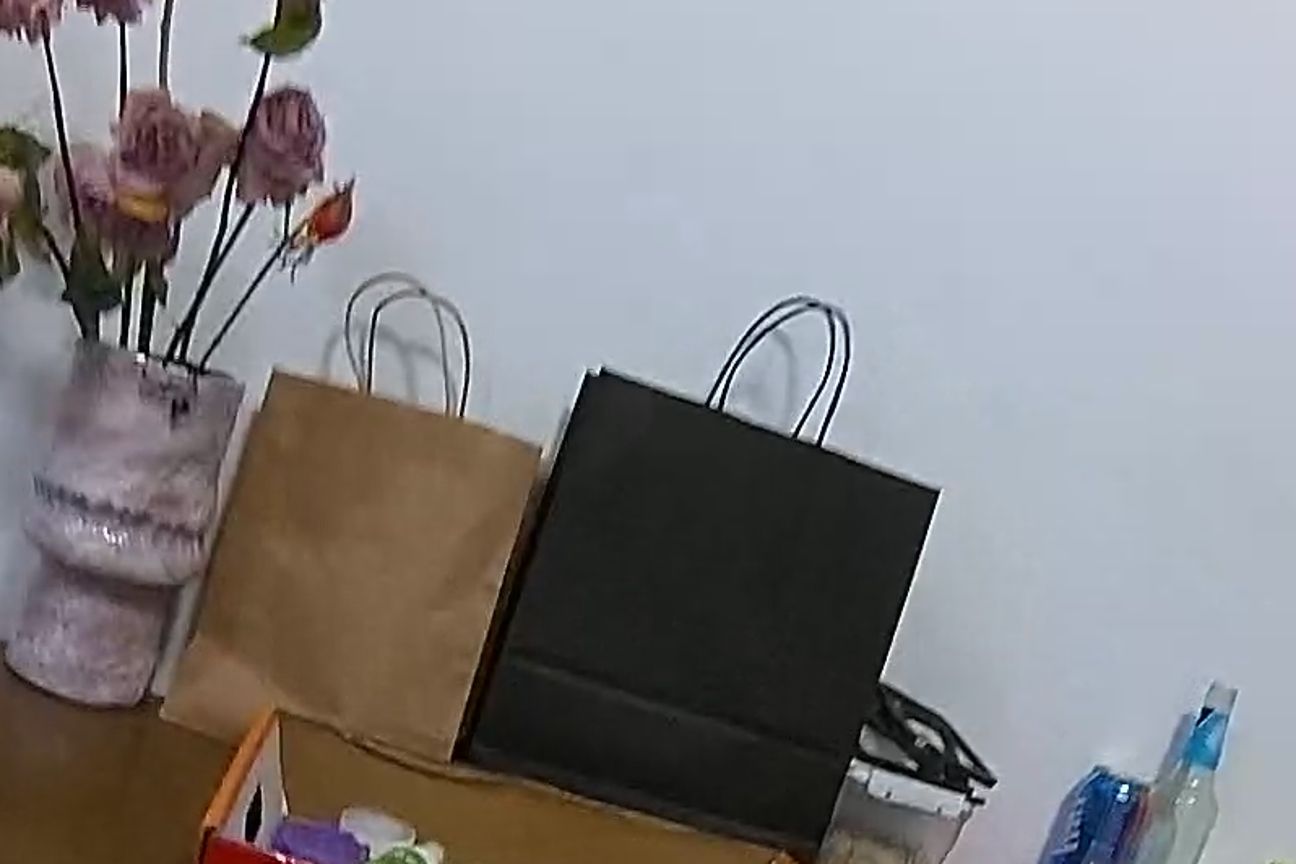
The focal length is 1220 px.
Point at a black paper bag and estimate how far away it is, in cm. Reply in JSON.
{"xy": [713, 578], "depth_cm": 81.1}
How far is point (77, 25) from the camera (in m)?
0.811
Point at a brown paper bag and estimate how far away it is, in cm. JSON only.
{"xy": [371, 527], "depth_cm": 83.3}
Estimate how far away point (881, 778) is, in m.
0.837
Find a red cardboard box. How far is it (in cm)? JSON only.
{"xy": [460, 812], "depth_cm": 71.7}
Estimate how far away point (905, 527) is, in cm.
81.7
